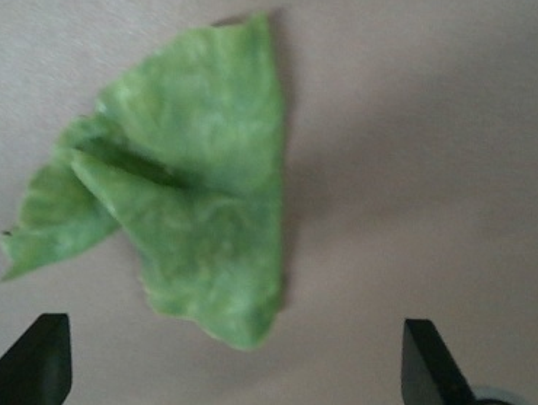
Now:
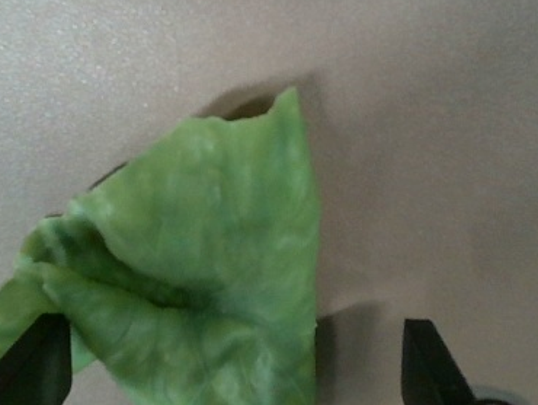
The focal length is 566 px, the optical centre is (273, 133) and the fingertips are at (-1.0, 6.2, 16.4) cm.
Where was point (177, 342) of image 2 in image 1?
[175, 209]
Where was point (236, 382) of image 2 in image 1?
[219, 242]
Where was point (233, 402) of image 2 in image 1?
[217, 259]
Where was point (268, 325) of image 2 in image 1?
[243, 196]
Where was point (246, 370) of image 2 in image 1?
[227, 233]
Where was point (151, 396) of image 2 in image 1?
[155, 253]
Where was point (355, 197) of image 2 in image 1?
[312, 111]
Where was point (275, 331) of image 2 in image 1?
[248, 201]
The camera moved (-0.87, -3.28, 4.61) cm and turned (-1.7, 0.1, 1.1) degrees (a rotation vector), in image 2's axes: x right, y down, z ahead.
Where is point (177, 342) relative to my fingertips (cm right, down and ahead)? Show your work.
Same point in image 1: (175, 209)
Lens distortion: small
Without the rotation = (175, 209) rotated by (1.7, -0.1, -1.1) degrees = (176, 194)
Parallax in y = 194 − 342 = -148 px
Pixels from centre = 194 − 133 = 61 px
Depth = (focal length × move down − pixels from centre × move ahead) / parallax = (566 × (-3.28) − 61 × 4.61) / (-148) = (-1856.48 − 281.21) / (-148) = -2137.69 / (-148) = 14.4 cm
Right of the camera = (x − centre x) × depth / focal length = (177 − 273) × 14.4 / 566 = -2.4 cm
Down from the camera = (y − centre y) × depth / focal length = (342 − 133) × 14.4 / 566 = 5.3 cm
From the fingertips = (right, down, depth) − fingertips = (-2.4, 5.3, 14.4) − (-1.0, 6.2, 16.4) = (-1.4, -0.9, -2.0) cm
Between the fingers? maybe
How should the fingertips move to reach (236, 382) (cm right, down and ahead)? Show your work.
Same point in image 1: (219, 242)
Lens distortion: small
Without the rotation = (219, 242) rotated by (1.7, -0.1, -1.1) degrees = (220, 226)
Parallax in y = 226 − 382 = -156 px
Pixels from centre = 226 − 133 = 93 px
Depth = (focal length × move down − pixels from centre × move ahead) / parallax = (566 × (-3.28) − 93 × 4.61) / (-156) = (-1856.48 − 428.73) / (-156) = -2285.21 / (-156) = 14.6 cm
Right of the camera = (x − centre x) × depth / focal length = (236 − 273) × 14.6 / 566 = -1.0 cm
Down from the camera = (y − centre y) × depth / focal length = (382 − 133) × 14.6 / 566 = 6.4 cm
From the fingertips = (right, down, depth) − fingertips = (-1.0, 6.4, 14.6) − (-1.0, 6.2, 16.4) = (0.0, 0.2, -1.8) cm
Between the fingers? yes
